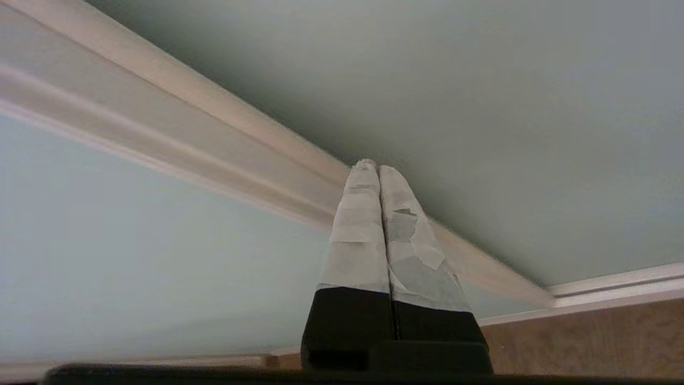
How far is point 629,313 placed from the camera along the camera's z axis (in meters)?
0.72

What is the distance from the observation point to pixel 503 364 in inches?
31.34

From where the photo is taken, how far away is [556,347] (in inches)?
30.08

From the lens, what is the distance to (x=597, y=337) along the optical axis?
0.73 metres
